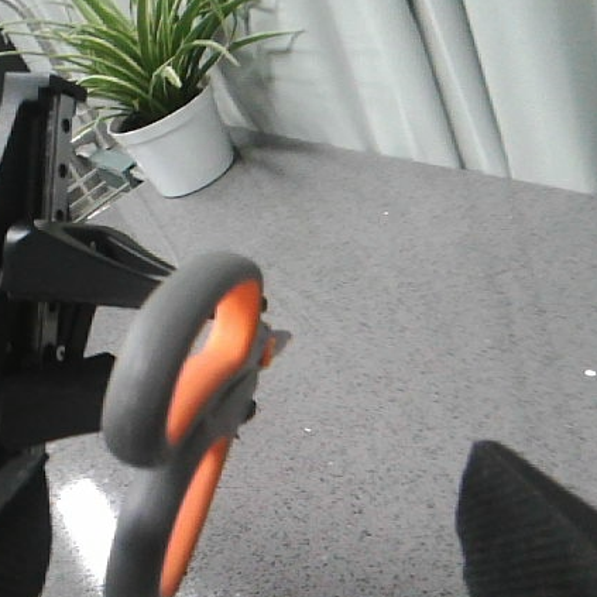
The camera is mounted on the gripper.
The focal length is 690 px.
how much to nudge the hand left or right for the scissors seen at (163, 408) That's 1.6 centimeters left.
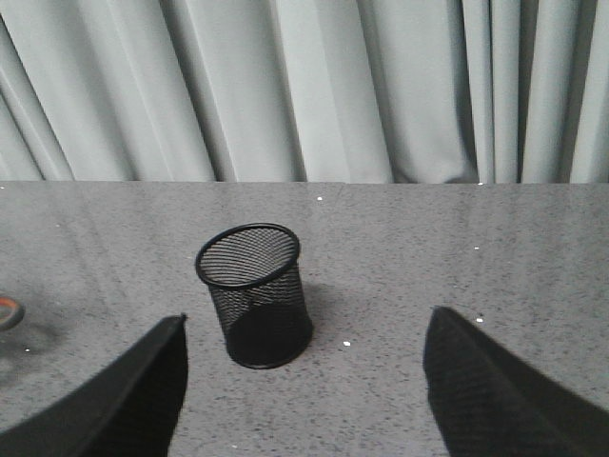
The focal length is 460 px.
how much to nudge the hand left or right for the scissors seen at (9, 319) That's 28.2 centimeters left.
